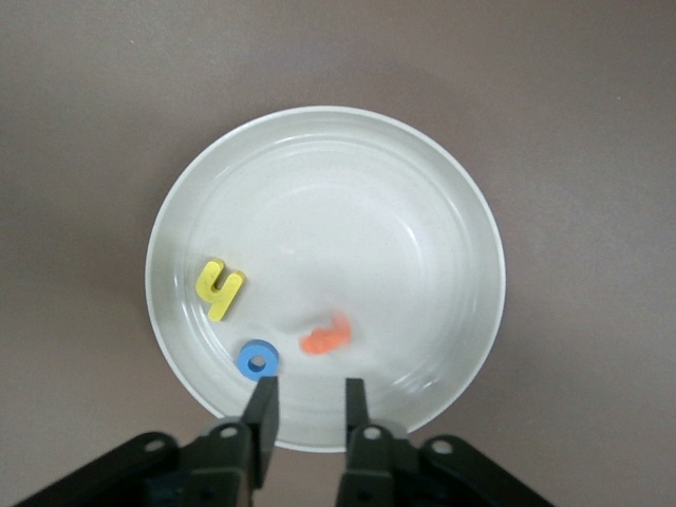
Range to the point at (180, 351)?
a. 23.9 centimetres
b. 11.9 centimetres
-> a
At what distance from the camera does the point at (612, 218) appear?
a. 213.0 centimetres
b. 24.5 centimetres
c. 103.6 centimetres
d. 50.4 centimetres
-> b
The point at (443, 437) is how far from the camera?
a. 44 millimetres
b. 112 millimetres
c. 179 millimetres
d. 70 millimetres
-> b
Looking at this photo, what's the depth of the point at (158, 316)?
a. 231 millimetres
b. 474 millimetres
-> a
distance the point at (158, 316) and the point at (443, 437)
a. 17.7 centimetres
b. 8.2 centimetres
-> a
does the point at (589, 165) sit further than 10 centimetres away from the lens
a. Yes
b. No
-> a
